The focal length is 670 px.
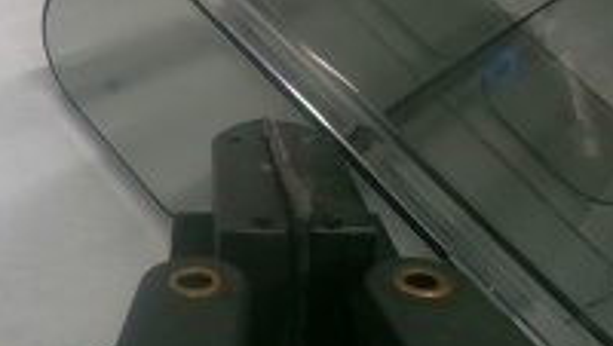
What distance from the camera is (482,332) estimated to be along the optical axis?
65 millimetres

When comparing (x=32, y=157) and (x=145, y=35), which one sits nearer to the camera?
(x=145, y=35)

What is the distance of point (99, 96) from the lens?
122 mm

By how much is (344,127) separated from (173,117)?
0.031 metres

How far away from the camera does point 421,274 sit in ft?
0.240

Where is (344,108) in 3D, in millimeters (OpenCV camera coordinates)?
(5, -9, 98)

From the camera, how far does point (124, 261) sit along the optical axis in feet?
0.406

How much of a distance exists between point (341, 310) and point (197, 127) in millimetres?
44

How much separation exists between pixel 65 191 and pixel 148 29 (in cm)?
4.2

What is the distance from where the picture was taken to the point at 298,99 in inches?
3.78

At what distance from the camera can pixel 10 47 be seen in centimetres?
14.0

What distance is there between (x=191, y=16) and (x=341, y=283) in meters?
0.047

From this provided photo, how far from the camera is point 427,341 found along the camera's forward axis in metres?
0.062

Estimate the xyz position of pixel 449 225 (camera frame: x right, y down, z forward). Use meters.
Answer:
(0.019, 0.007, 0.094)

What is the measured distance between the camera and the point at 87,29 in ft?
0.361

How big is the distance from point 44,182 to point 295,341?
0.239 ft

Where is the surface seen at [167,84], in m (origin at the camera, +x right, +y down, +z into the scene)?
(-0.023, -0.014, 0.106)

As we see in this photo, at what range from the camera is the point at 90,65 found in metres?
0.117
